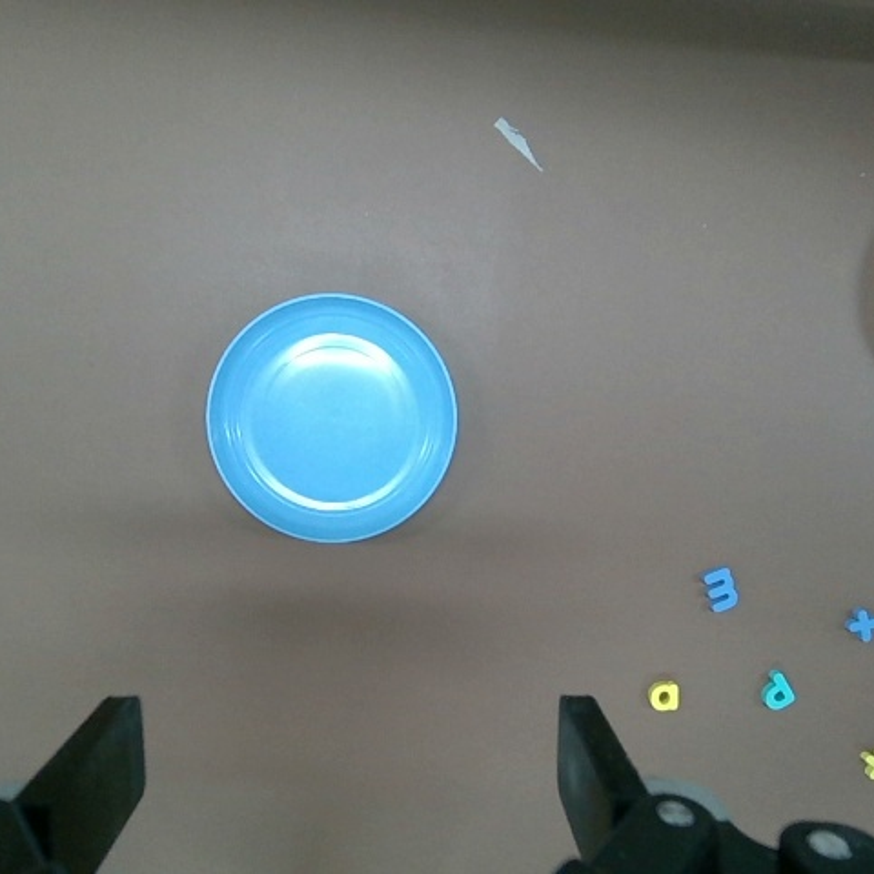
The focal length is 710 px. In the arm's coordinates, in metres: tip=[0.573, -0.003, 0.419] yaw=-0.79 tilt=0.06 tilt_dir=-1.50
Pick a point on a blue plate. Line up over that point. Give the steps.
Blue plate: at (332, 399)
Where the gripper would land: (360, 456)
Error right in the image ~ -0.023 m
Error up in the image ~ 0.047 m
Image right, in the arm's axes = (cos(yaw), sin(yaw)) = (cos(-0.79), sin(-0.79)) = (0.704, -0.710)
Image up, in the arm's axes = (-sin(yaw), cos(yaw)) = (0.710, 0.704)
Move = error right * image right + error up * image up = -0.023 * (0.704, -0.710) + 0.047 * (0.710, 0.704) = (0.017, 0.049) m
Goal = tip + move = (0.573, -0.003) + (0.017, 0.049) = (0.590, 0.046) m
Length of the move = sqrt(0.017**2 + 0.049**2) = 0.052 m
Lined up before the move (within 0.02 m)? 0.052 >= 0.02, so no
